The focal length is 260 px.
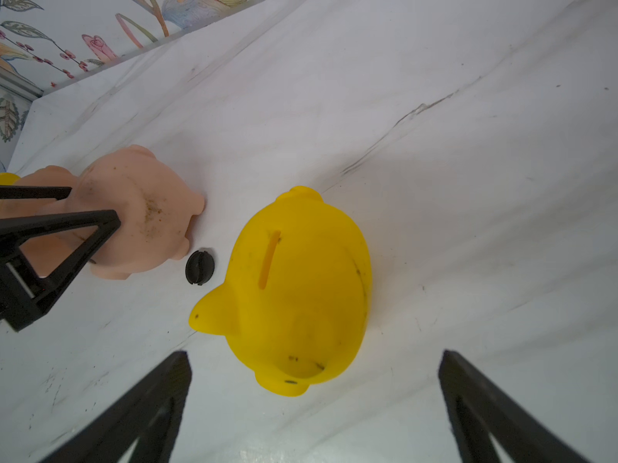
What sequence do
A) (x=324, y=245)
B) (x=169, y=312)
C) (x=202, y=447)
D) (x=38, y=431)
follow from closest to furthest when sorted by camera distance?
(x=324, y=245)
(x=202, y=447)
(x=169, y=312)
(x=38, y=431)

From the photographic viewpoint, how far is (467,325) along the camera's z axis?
0.188 meters

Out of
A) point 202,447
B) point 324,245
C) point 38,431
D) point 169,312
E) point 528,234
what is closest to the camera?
point 324,245

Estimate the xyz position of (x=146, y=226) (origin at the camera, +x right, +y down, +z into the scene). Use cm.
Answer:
(-14.9, -0.5, 24.0)

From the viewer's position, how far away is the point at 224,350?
259mm

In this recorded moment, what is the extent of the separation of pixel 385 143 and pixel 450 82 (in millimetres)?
76

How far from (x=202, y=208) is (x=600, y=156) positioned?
14.00 inches

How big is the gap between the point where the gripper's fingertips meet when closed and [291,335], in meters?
0.033

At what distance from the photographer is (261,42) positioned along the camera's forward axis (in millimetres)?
337

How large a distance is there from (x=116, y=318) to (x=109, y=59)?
50.2cm

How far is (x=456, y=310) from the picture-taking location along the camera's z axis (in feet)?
0.630

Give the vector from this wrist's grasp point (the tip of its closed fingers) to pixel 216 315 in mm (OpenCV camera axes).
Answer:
(-51, -6, 44)

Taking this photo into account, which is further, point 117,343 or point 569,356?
point 117,343

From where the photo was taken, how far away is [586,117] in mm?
186

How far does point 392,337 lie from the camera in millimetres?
205

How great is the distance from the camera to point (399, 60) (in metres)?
0.256

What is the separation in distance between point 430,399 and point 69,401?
1.334 feet

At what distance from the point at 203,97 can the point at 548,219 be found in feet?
1.308

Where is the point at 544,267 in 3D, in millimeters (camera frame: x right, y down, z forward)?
(163, 23, 177)

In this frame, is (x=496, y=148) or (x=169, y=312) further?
(x=169, y=312)

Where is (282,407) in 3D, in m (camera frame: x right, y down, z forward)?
(-0.023, 0.139, 0.226)

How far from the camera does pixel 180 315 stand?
28.9cm

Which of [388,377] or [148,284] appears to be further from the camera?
[148,284]

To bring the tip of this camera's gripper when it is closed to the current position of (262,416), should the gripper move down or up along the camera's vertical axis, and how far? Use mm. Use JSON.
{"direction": "down", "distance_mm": 102}

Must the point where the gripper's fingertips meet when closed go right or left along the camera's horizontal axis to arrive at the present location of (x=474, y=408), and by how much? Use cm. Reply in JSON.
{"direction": "right", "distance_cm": 4.8}

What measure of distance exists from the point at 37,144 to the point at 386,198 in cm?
70.0

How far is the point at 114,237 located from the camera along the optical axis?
8.97 inches
